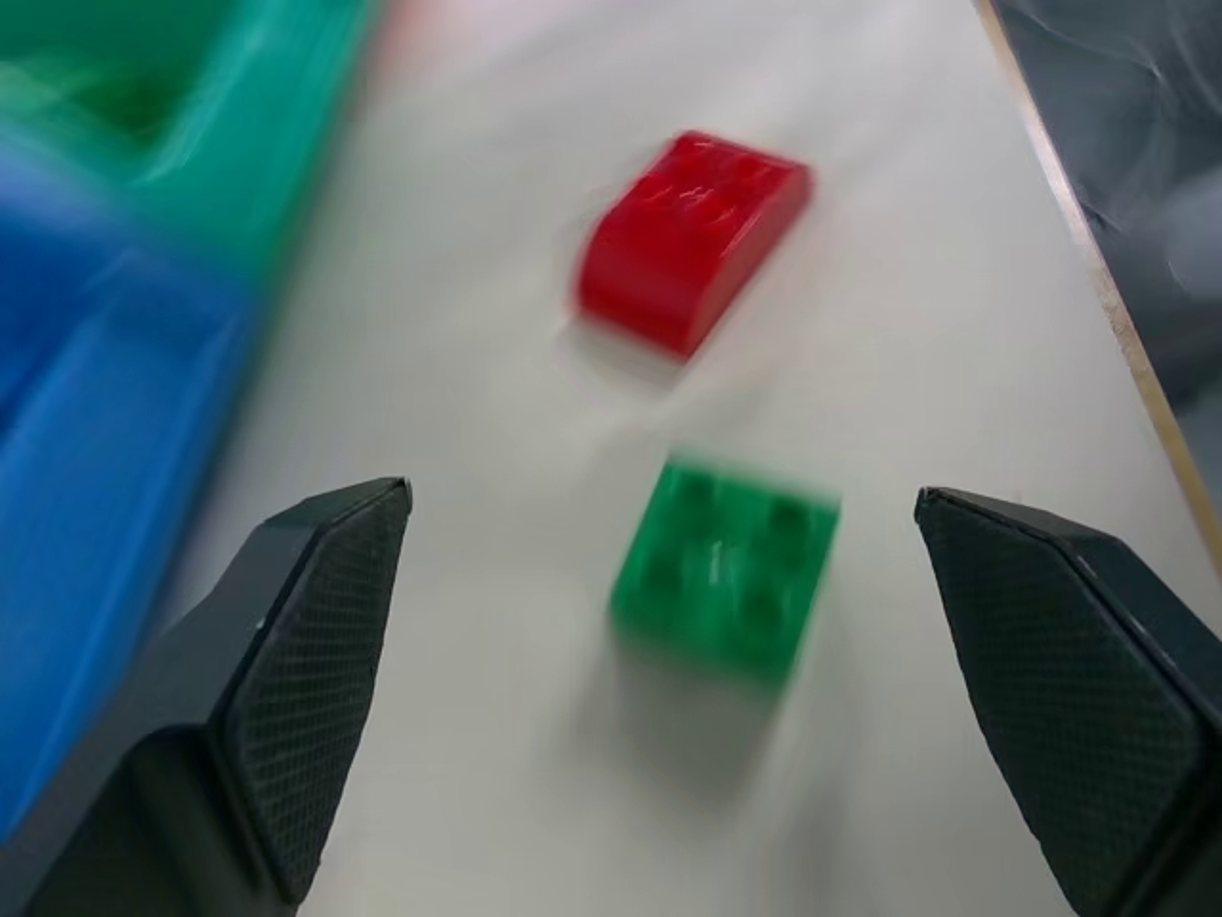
The width of the green block located at x=728, y=554 is 3.2 cm.
In this image, the depth of the green block located at x=728, y=554 is roughly 12.7 cm.
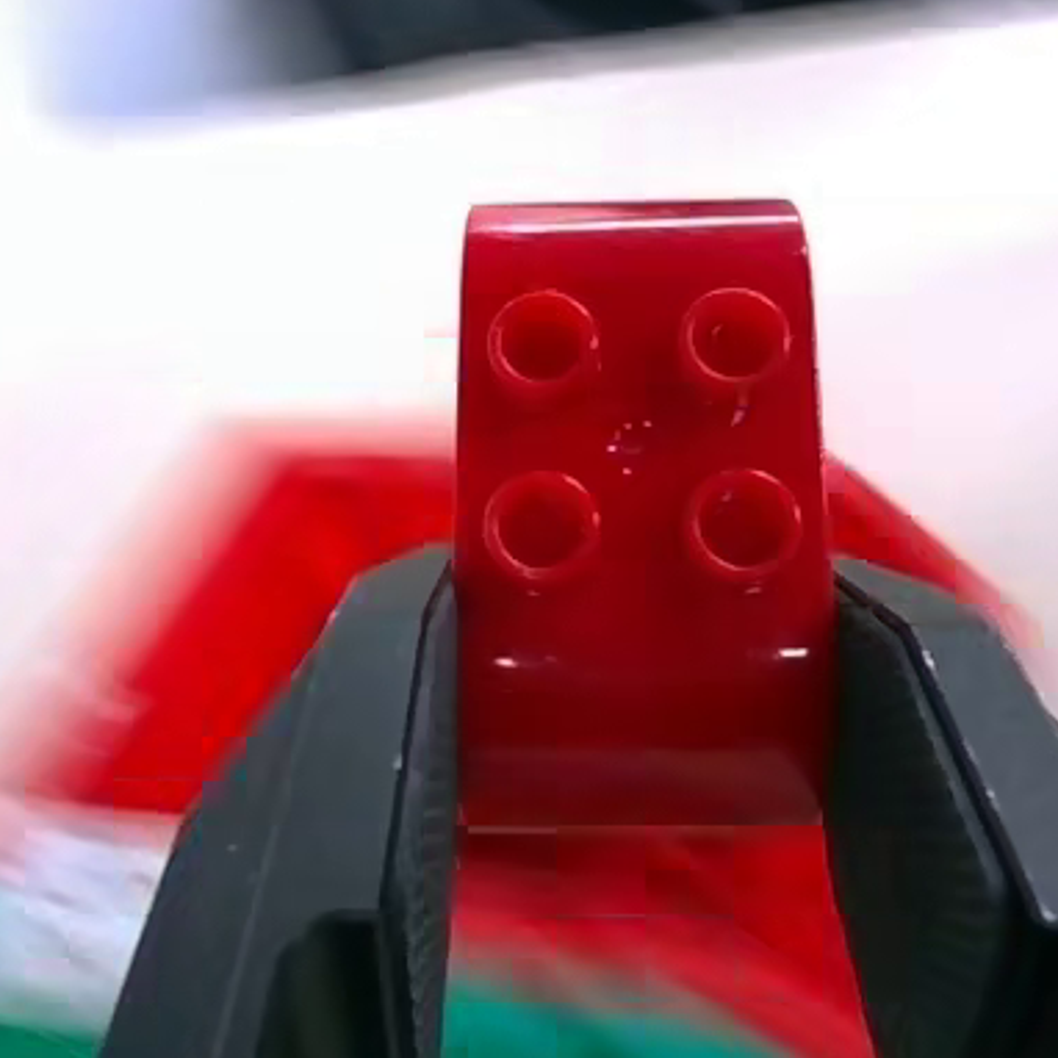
The width of the red block is 2.9 cm.
In this image, the depth of the red block is roughly 8.6 cm.
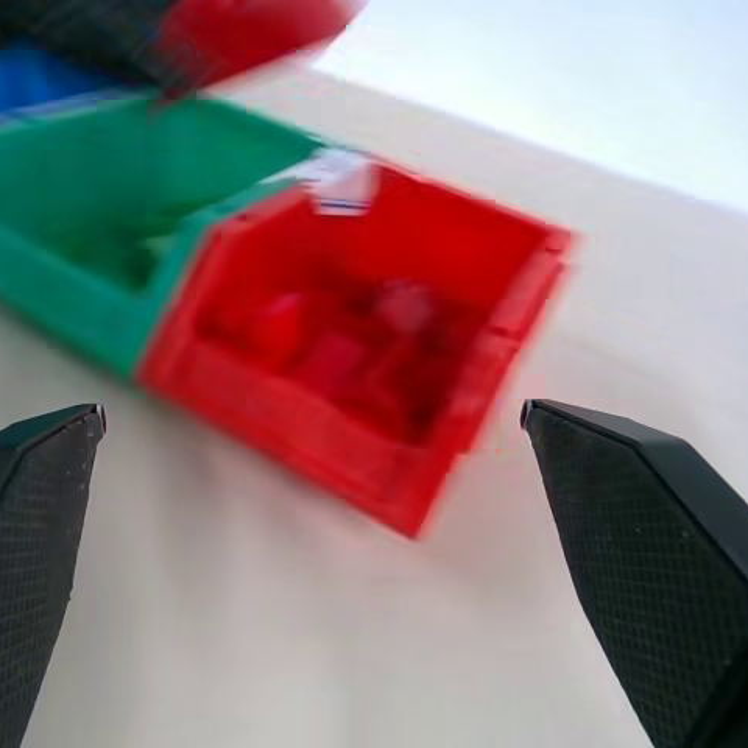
The width of the red bin located at x=349, y=343 is 11.4 cm.
In this image, the depth of the red bin located at x=349, y=343 is roughly 25.9 cm.
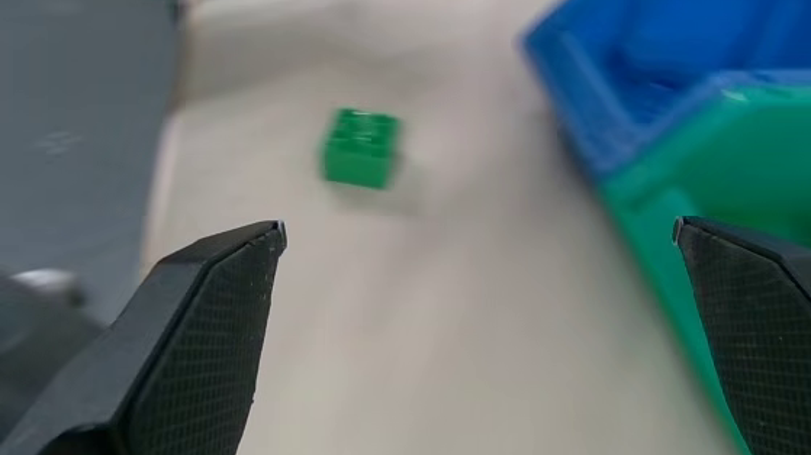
In this image, the depth of the blue bin is roughly 32.2 cm.
